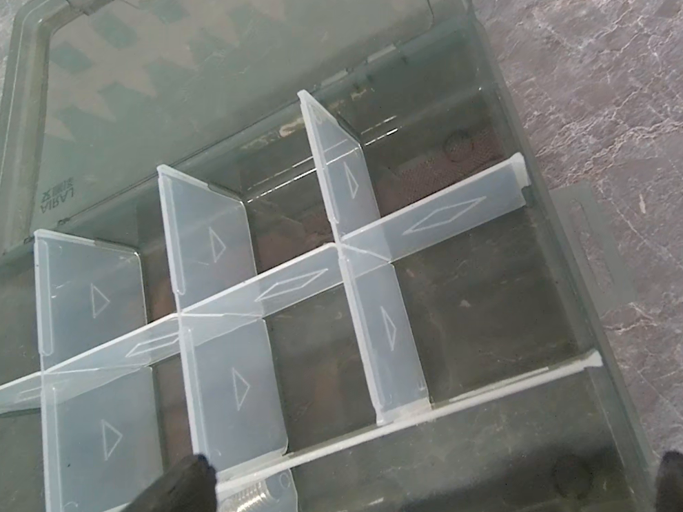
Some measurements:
Where along the depth axis is point x=359, y=277, counting from the camera in millimeters?
176 mm.
What's the depth of point x=120, y=271 in this frame in millimeters?
282 mm.
Tell me whether point x=282, y=0 is closer to the camera than point x=71, y=480. Write 1 for yes and 0 for no.
0
How far away from the viewer does point x=499, y=333 sit in millimeters?
193 mm.
